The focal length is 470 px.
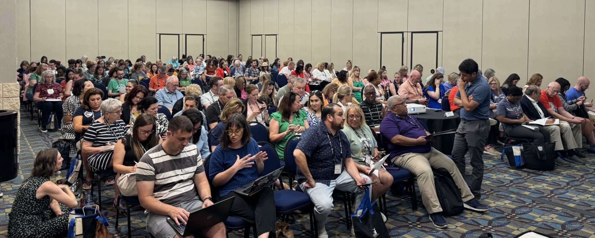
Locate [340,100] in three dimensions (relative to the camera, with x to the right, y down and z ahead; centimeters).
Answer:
(61, -26, 670)

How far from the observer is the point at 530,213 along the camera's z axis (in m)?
4.85

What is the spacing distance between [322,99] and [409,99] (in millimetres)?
2957

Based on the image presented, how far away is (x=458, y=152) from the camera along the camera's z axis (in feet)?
17.5

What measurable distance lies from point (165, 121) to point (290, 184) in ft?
5.58

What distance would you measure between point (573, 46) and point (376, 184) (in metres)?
9.26

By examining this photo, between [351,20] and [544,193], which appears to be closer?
[544,193]

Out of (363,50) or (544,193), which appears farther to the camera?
(363,50)

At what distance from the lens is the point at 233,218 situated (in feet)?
11.3

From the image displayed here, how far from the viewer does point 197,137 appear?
4.71m

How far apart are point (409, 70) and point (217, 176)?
42.2 feet

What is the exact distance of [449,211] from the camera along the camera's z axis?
467 centimetres

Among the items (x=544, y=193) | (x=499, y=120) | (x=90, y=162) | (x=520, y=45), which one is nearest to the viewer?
(x=90, y=162)

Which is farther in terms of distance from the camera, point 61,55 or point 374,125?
point 61,55

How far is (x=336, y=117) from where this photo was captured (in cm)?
412

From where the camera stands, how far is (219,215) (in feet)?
10.7

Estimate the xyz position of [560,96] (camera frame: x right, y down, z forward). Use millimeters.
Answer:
(4434, -379, 7938)

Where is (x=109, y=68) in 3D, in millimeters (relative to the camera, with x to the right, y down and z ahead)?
(-5175, -1397, 12945)

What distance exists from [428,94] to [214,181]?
6459 mm

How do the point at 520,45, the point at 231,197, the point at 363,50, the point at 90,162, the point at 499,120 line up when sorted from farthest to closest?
1. the point at 363,50
2. the point at 520,45
3. the point at 499,120
4. the point at 90,162
5. the point at 231,197

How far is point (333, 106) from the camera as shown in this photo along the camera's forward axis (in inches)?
164

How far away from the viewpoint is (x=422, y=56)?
586 inches

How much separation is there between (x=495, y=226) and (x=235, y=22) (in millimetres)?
20489
